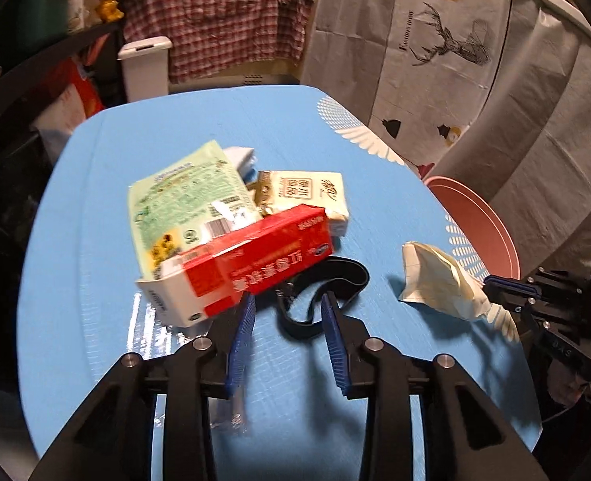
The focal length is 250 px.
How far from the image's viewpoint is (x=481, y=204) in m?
0.39

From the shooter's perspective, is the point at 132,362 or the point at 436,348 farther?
the point at 436,348

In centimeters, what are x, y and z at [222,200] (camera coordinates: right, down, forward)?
(-5.2, -2.8, 16.6)

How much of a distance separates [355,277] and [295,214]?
0.06 meters

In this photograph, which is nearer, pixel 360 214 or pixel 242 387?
pixel 242 387

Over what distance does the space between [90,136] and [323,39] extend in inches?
36.78

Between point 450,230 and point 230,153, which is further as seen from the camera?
point 450,230

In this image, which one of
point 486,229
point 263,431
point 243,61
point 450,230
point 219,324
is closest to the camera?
point 219,324

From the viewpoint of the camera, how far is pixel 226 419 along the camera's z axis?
11.2 centimetres

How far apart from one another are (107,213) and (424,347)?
0.966ft

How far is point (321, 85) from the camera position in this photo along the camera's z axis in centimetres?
85.6

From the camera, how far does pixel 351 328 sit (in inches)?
3.45

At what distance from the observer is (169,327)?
13.6 centimetres

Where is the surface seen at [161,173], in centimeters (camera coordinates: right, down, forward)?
(-12.1, -6.0, 19.3)

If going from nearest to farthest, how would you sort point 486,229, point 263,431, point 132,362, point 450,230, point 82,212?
point 132,362
point 263,431
point 82,212
point 450,230
point 486,229

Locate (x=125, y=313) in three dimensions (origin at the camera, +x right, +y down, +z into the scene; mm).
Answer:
(-115, 50, 132)

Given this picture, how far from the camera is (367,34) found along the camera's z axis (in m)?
0.53

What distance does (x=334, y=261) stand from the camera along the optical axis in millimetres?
164

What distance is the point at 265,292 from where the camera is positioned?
0.17 m

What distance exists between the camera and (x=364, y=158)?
29.6cm

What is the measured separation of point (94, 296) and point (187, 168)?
0.429 feet

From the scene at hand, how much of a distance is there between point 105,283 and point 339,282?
0.17 meters
